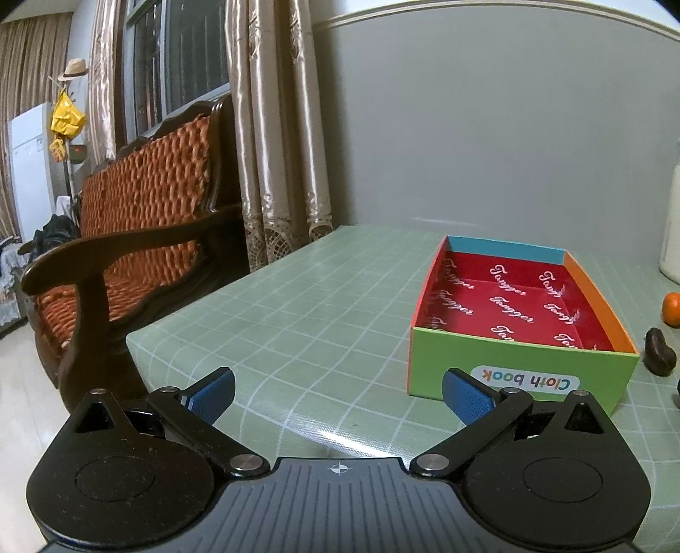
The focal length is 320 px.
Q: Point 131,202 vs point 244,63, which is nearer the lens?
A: point 244,63
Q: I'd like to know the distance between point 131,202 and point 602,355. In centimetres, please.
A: 143.4
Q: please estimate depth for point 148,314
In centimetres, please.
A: 66.4
